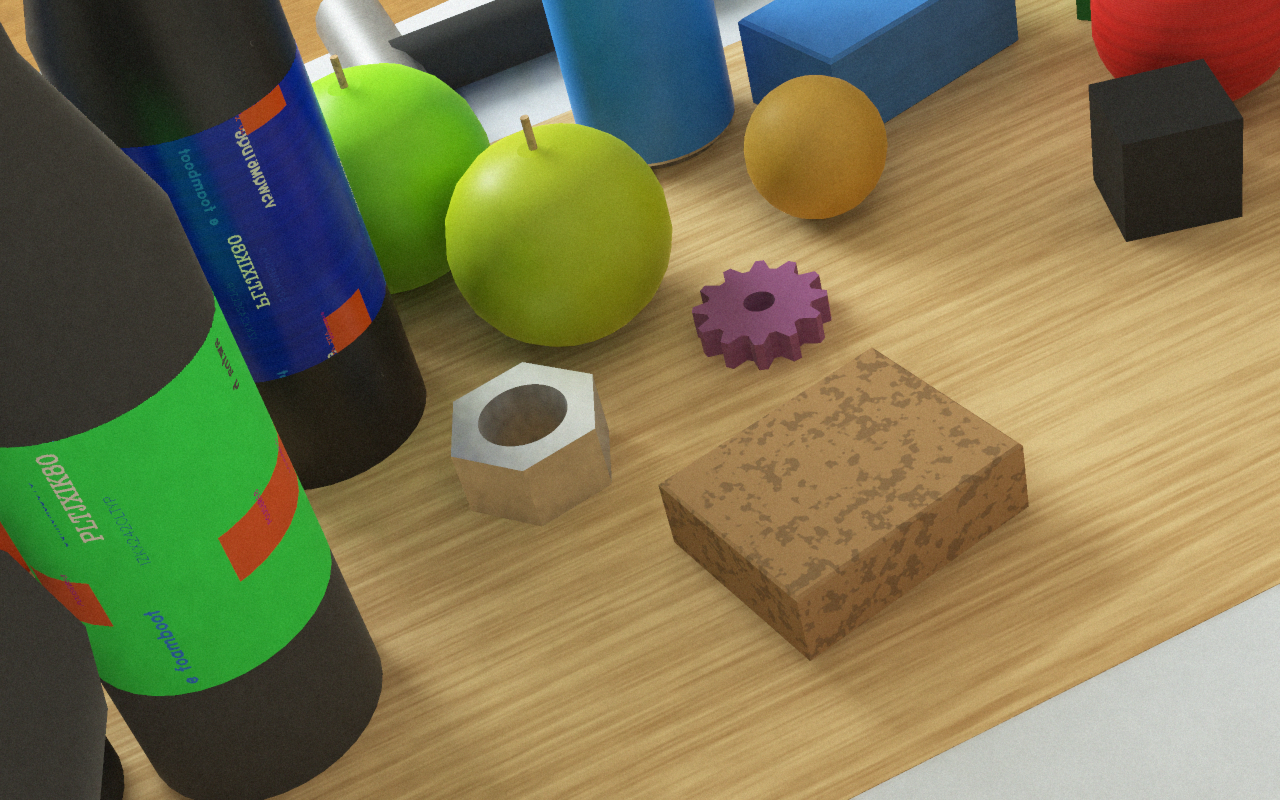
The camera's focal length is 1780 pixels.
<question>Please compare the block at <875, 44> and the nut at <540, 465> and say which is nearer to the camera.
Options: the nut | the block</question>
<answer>the nut</answer>
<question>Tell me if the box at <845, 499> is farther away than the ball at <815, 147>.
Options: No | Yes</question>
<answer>No</answer>
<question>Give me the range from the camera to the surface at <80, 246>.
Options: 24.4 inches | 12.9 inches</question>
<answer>12.9 inches</answer>
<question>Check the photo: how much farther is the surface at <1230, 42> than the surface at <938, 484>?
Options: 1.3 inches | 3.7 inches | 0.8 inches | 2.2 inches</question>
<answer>3.7 inches</answer>
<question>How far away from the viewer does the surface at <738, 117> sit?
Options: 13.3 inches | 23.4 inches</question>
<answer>23.4 inches</answer>
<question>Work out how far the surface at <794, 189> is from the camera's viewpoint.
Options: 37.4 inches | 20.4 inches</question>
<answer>20.4 inches</answer>
